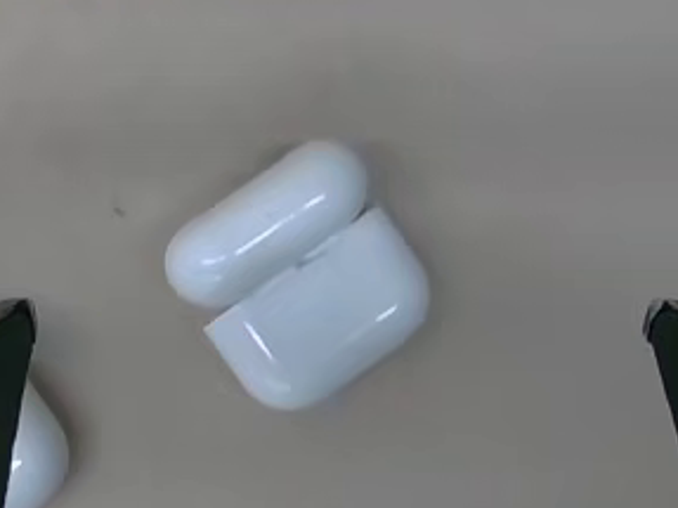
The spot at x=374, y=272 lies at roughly 22 centimetres from the camera.
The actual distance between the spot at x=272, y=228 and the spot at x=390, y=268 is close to 3 centimetres.
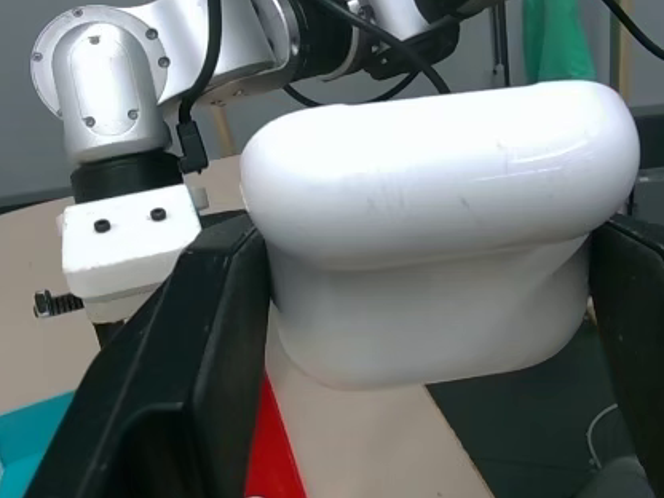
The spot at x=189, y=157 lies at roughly 31 centimetres from the camera.
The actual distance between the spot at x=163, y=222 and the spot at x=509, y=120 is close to 20 centimetres.
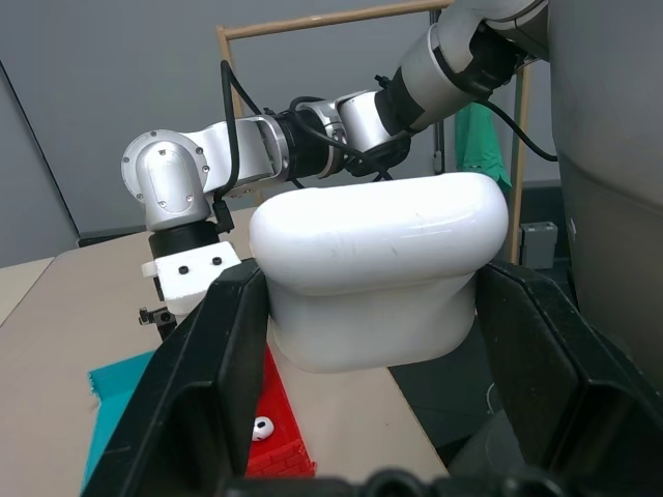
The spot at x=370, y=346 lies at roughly 10 centimetres from the camera.
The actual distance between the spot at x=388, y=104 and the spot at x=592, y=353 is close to 33 centimetres.
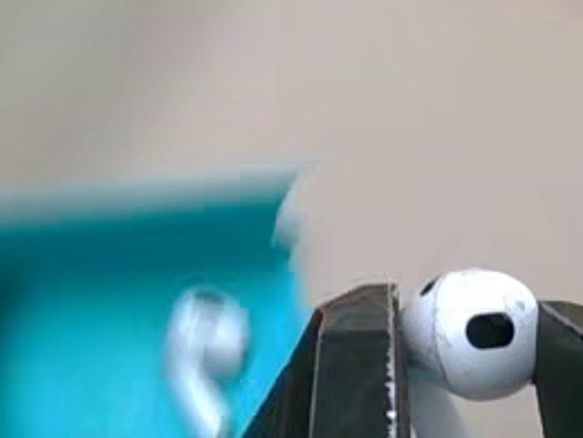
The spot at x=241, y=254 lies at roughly 22 centimetres from the camera.
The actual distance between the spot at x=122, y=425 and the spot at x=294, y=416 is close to 13 centimetres.
